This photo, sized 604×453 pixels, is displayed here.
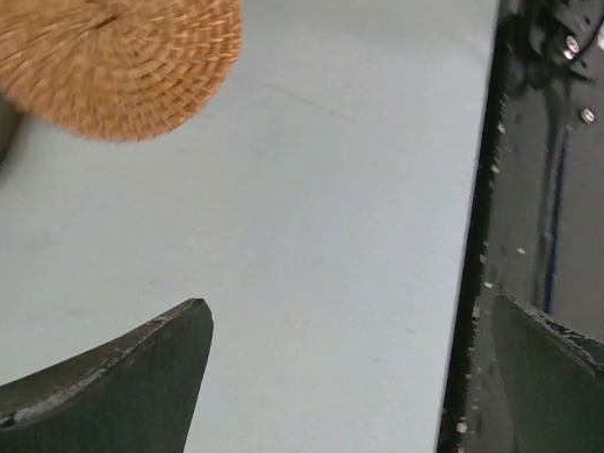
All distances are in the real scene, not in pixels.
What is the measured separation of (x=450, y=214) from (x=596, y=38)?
0.677ft

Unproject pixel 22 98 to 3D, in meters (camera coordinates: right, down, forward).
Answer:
(-0.102, -0.047, 0.197)

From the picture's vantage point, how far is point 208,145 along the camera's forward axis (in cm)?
29.5

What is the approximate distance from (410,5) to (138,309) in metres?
0.271

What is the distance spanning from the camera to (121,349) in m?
0.105

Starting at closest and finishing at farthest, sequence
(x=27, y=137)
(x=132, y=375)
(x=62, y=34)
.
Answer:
1. (x=132, y=375)
2. (x=62, y=34)
3. (x=27, y=137)

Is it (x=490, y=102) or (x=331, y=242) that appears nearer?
(x=331, y=242)

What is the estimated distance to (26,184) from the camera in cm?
26.6

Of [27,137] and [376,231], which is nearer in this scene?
[27,137]

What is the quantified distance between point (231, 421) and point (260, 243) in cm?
9.9

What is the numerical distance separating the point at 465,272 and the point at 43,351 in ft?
0.821

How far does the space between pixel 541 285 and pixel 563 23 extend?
8.14 inches

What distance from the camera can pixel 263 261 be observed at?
11.52 inches

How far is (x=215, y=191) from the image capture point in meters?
0.292

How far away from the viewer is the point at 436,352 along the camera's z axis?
314 millimetres

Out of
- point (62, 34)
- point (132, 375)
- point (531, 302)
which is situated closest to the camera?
point (132, 375)

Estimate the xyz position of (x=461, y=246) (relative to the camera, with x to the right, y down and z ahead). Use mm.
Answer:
(110, 14, 332)

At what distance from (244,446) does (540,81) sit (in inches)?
13.08

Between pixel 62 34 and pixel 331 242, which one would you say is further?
pixel 331 242

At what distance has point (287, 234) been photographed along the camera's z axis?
0.300 meters

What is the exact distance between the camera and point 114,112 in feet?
0.678

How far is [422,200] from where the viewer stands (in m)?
0.330

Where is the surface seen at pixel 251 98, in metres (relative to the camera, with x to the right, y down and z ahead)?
(-0.029, -0.077, 0.308)
